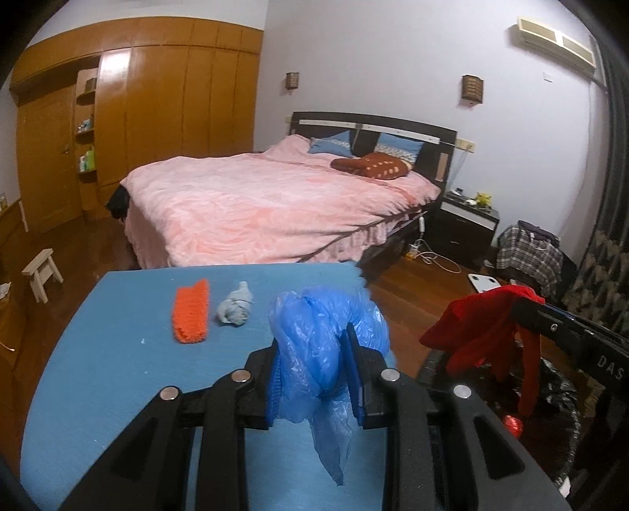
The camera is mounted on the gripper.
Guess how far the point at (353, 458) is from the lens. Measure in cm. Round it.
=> 20 centimeters
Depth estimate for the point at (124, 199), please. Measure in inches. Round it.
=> 46 inches
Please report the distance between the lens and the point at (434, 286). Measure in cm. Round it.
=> 139 centimeters
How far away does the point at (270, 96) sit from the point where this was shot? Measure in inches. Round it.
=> 106 inches
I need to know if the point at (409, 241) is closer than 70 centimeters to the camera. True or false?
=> false
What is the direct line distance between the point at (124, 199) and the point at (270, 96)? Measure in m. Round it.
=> 2.55 meters
